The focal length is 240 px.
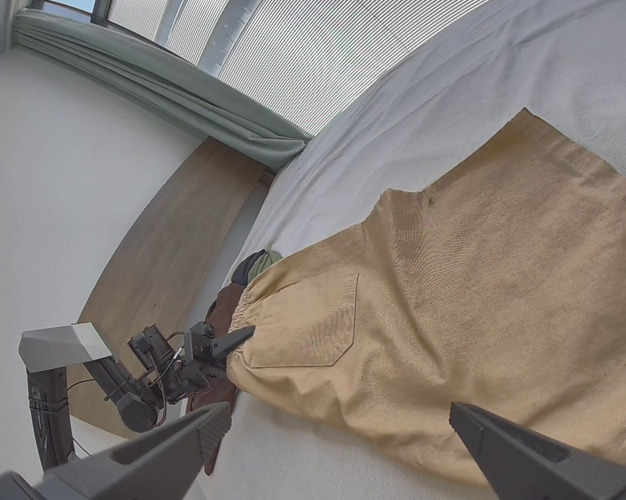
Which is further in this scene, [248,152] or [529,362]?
[248,152]

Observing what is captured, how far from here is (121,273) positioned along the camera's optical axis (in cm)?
82.3

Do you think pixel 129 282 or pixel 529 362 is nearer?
pixel 529 362

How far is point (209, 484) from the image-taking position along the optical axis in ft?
1.031

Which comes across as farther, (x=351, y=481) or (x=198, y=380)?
(x=198, y=380)

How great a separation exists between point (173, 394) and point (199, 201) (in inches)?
40.10

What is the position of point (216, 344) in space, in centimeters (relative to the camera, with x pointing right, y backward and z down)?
(-14.1, -31.4, 13.1)

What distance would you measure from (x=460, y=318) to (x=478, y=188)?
0.418 feet

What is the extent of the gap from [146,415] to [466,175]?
20.42 inches

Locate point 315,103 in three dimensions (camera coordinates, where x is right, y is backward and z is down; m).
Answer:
(0.000, -1.167, -0.763)

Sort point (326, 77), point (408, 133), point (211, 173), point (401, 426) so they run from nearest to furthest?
point (401, 426), point (408, 133), point (326, 77), point (211, 173)

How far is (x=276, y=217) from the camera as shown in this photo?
0.818m

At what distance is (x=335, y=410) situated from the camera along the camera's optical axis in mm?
164

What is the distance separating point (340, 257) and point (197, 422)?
24.0cm

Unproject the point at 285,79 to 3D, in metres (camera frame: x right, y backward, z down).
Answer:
(-0.148, -1.079, -0.848)

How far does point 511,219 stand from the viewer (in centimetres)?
15.3

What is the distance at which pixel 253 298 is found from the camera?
35.6cm

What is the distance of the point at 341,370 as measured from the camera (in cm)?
19.2

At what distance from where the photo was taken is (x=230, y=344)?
0.308 metres

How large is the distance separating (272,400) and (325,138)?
96.5 cm

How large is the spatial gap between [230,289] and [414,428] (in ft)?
1.842

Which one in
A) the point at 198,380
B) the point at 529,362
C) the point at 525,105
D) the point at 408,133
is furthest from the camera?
the point at 408,133

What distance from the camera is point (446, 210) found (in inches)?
8.30
